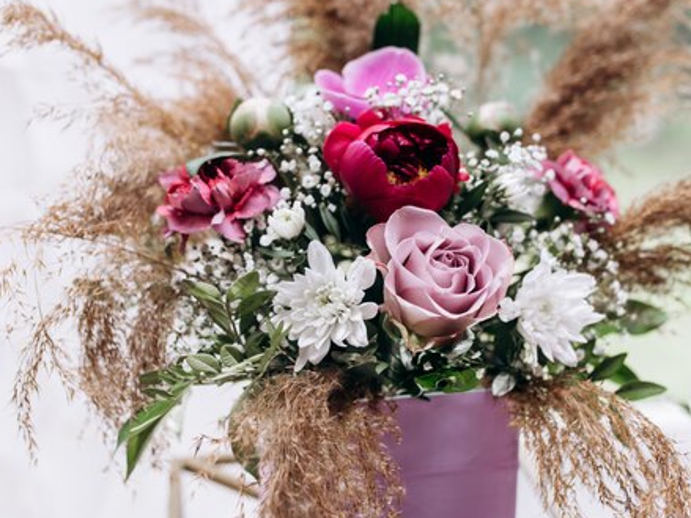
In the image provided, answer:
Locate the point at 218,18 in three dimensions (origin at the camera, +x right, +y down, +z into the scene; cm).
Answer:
(-15, -29, 117)

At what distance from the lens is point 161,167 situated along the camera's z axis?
82 centimetres

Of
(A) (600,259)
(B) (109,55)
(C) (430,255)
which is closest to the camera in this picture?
(C) (430,255)

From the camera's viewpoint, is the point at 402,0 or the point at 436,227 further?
the point at 402,0

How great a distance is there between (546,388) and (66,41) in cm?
48

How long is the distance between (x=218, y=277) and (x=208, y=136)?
202mm

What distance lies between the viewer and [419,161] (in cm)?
68

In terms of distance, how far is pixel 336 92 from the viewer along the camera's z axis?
77 cm

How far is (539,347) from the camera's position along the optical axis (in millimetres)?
706

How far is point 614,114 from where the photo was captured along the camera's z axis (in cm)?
92

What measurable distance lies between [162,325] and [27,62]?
0.55 m

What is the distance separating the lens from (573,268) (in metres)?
0.78

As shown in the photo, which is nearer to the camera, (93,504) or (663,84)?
(663,84)

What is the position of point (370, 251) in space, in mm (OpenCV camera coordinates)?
(19, -6, 721)

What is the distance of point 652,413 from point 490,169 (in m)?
1.02

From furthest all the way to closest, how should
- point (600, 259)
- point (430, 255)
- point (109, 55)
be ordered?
1. point (109, 55)
2. point (600, 259)
3. point (430, 255)

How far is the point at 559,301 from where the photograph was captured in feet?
2.16

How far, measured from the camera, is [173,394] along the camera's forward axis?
0.67 metres

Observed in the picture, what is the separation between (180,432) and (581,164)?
405 millimetres

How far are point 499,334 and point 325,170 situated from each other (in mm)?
180

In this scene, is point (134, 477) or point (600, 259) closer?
point (600, 259)

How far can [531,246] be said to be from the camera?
77cm

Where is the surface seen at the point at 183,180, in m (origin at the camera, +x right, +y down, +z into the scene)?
(-0.12, -0.06, 0.73)
